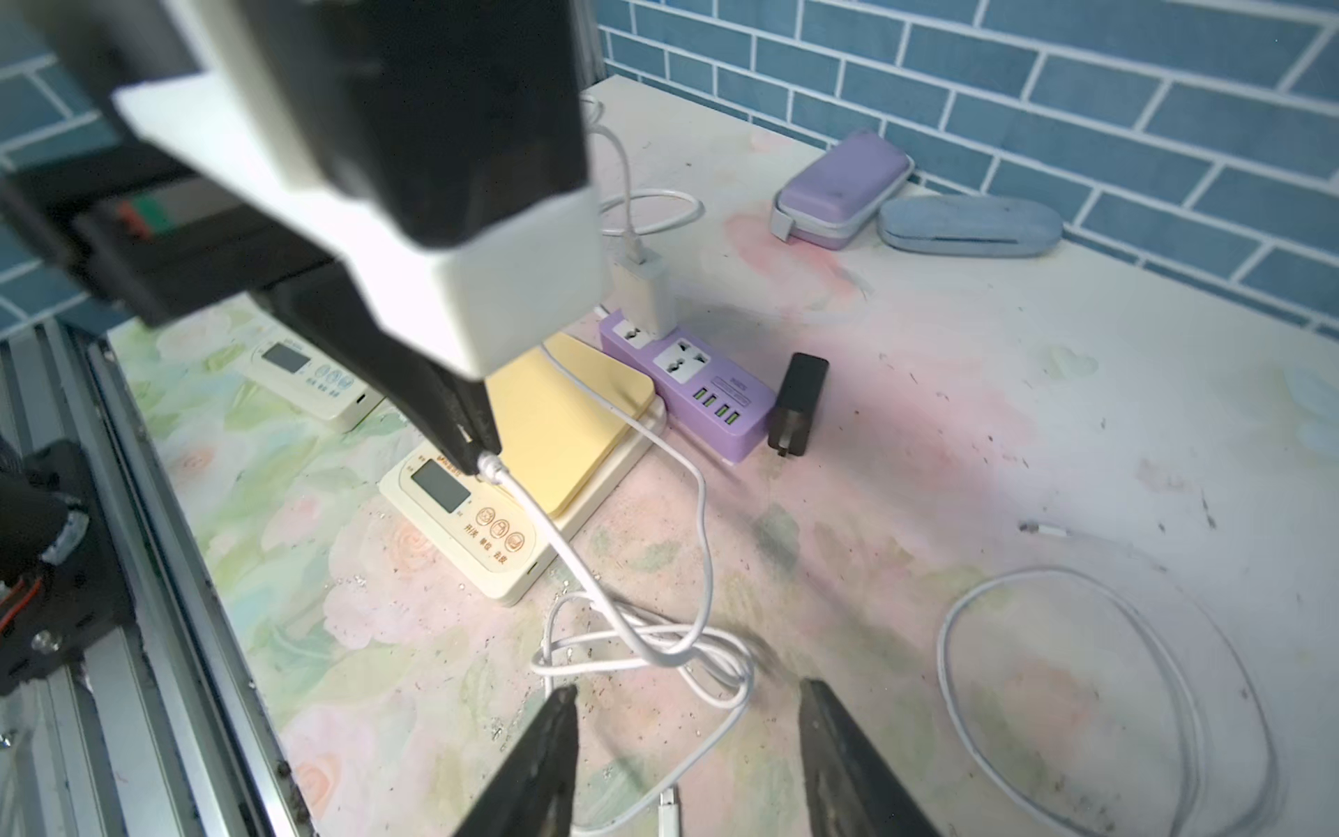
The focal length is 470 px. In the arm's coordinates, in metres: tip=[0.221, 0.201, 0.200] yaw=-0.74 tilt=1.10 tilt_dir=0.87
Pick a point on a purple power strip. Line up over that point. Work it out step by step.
Purple power strip: pixel (718, 399)
Spot straight below the gripper: (701, 765)
Error right in the picture ≈ 0.018 m
Error up in the picture ≈ 0.207 m
Picture right, in the arm's axes = (cos(yaw), sin(yaw)) = (cos(-0.74), sin(-0.74)) = (0.738, -0.674)
Picture up, in the arm's axes = (-sin(yaw), cos(yaw)) = (0.674, 0.738)
Move = error right × picture right + error up × picture up = 0.018 × (0.738, -0.674) + 0.207 × (0.674, 0.738) = (0.153, 0.141) m
Target = tip + move = (0.221, 0.201) + (0.153, 0.141) = (0.374, 0.342) m
Length of the move = √(0.153² + 0.141²) = 0.208 m
Lined up before the move (within 0.02 m)? 0.208 ≥ 0.02, so no
